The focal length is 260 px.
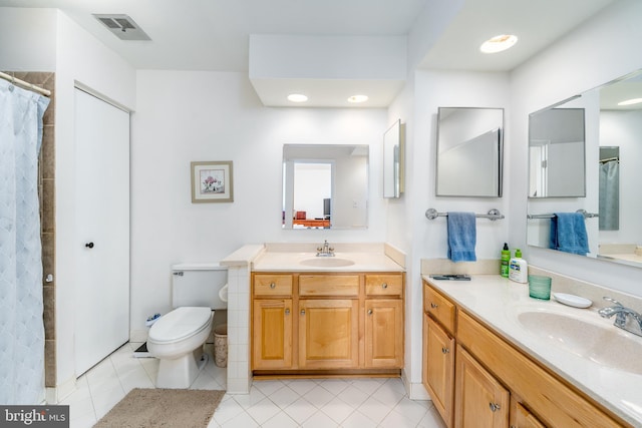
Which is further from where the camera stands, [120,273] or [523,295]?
[120,273]

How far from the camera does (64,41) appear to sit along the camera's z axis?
1.75 metres

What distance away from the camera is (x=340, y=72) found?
190 cm

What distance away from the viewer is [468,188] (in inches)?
69.9

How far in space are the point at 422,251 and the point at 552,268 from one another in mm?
678

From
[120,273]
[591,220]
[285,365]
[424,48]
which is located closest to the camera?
[591,220]

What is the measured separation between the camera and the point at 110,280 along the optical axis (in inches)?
86.9

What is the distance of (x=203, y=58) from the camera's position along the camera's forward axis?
2.26m

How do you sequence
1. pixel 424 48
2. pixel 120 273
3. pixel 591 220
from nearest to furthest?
pixel 591 220 → pixel 424 48 → pixel 120 273

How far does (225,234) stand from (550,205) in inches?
95.5

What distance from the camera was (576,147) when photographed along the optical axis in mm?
1341

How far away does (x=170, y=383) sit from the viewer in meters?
1.88

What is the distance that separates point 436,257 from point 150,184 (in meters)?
2.52

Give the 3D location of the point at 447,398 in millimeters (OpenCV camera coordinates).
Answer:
(678, 986, 1414)

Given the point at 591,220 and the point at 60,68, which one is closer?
the point at 591,220

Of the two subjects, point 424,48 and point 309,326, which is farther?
point 309,326

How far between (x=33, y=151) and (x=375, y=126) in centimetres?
244

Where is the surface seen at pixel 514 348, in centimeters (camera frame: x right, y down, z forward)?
(70, 49, 96)

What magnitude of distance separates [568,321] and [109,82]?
330 centimetres

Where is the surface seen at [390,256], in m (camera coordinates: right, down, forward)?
(0.60, 0.36, 2.27)

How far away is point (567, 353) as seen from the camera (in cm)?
84

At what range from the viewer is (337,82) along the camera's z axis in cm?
195

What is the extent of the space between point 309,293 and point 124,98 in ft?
7.52
